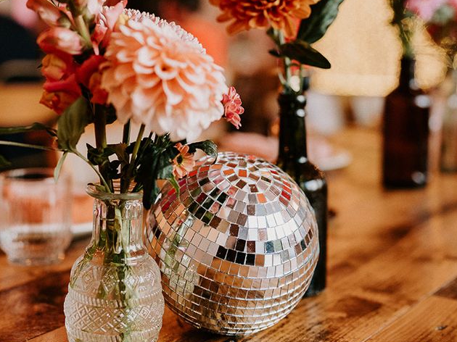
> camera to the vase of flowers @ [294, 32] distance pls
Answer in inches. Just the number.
36.3
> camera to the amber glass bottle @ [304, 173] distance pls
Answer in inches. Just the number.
38.8
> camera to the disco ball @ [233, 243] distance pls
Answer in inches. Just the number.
33.4
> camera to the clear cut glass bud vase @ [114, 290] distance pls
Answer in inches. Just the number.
32.1
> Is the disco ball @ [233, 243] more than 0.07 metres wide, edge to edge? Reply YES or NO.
YES.
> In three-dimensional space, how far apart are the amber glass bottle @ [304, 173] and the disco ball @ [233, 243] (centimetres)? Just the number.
16.5
